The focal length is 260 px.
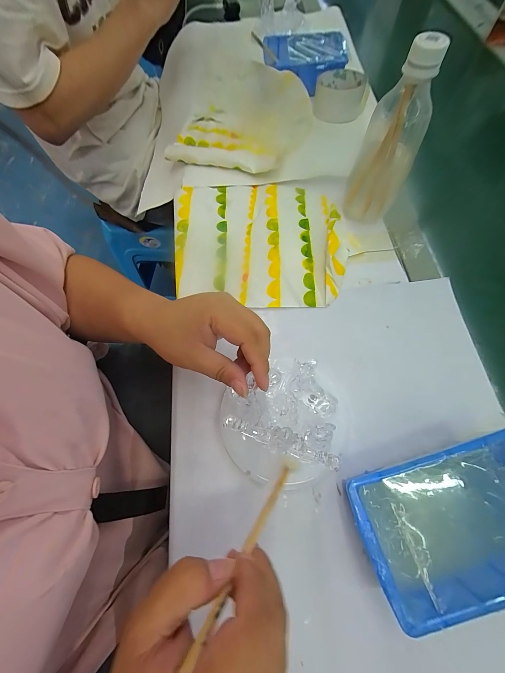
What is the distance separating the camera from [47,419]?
180 mm

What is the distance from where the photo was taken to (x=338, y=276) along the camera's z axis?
0.33 m

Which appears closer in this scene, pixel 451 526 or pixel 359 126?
pixel 451 526

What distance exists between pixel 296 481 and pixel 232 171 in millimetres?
441

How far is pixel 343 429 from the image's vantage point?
0.26 meters

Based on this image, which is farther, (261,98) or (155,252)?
(155,252)

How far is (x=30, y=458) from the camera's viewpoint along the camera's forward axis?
16.7cm

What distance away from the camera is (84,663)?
0.25 m

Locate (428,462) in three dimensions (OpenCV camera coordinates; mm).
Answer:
(139, 99, 208)

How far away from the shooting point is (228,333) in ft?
0.64

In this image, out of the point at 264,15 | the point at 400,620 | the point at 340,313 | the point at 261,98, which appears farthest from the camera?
the point at 264,15

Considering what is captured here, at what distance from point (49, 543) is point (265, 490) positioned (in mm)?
160

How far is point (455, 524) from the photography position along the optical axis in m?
0.19

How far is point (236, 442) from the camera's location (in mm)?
266

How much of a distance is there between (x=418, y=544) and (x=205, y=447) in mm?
189

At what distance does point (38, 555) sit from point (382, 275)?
1.327 feet

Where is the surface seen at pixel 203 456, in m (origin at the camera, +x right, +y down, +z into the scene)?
(-0.049, 0.120, 0.265)

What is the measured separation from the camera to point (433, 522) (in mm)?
196

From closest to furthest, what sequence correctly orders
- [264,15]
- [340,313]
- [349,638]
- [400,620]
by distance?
[400,620], [349,638], [340,313], [264,15]

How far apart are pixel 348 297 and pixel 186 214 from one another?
0.840 ft

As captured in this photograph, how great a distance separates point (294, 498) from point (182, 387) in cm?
15.8

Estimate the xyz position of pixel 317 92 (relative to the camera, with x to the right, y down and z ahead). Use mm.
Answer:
(111, -416, 449)

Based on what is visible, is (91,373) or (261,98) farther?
(261,98)
